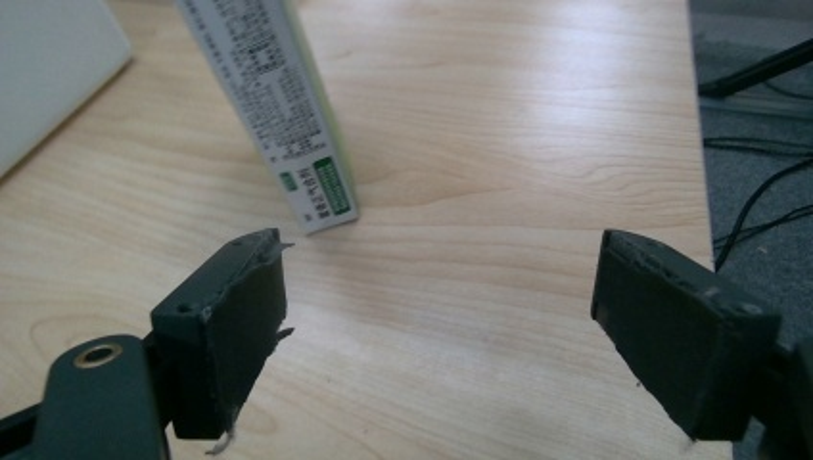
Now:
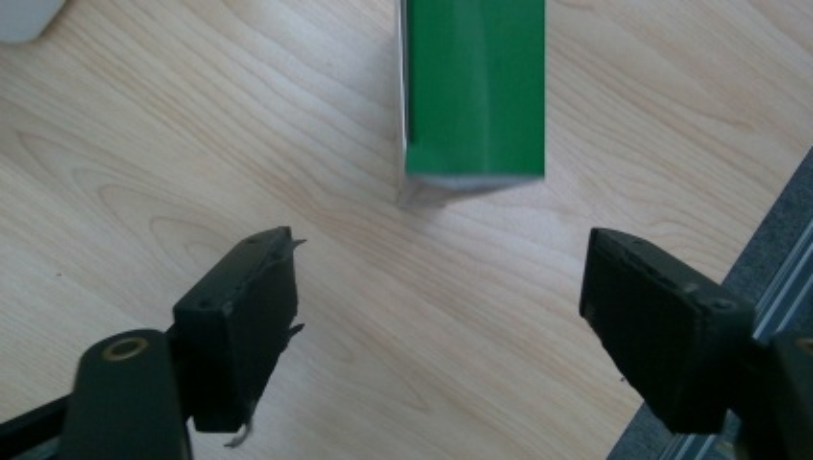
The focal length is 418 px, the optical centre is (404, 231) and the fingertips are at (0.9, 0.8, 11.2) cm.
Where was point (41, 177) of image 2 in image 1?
out of view
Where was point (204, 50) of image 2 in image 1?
[118, 175]
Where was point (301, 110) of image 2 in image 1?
[204, 188]
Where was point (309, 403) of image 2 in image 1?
out of view
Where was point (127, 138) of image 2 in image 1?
[30, 257]
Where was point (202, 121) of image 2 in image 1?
[108, 223]
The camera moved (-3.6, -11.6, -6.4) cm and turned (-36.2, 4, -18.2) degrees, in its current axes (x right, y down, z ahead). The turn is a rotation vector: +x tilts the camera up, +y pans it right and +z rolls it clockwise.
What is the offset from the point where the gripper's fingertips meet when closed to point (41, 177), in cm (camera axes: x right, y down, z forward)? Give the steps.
In image 1: out of view, so can't triangulate
Estimated depth: about 20.7 cm
Right of the camera: about -18.2 cm
Down from the camera: about -2.7 cm
From the fingertips = (right, down, depth) - fingertips = (-18.2, -2.7, 20.7) - (0.9, 0.8, 11.2) = (-19.1, -3.5, 9.5) cm
Is that point where the fingertips would close? no
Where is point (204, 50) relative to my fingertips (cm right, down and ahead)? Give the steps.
In image 1: (118, 175)
Lens distortion: small
With the camera's turn undone = (118, 175) rotated by (36.2, -4, 18.2) degrees = (16, -360)
Parallax in y = -360 - 50 = -410 px
Pixels from centre = -360 - 231 = -591 px
Depth = (focal length * move down - pixels from centre * move ahead) / parallax = (418 * (-11.6) - (-591) * (-6.4)) / (-410) = (-4848.8 - 3782.4) / (-410) = -8631.2 / (-410) = 21.1 cm
Right of the camera: about -10.2 cm
Down from the camera: about -9.2 cm
From the fingertips = (right, down, depth) - fingertips = (-10.2, -9.2, 21.1) - (0.9, 0.8, 11.2) = (-11.1, -10.0, 9.9) cm
Is that point where the fingertips would close? no
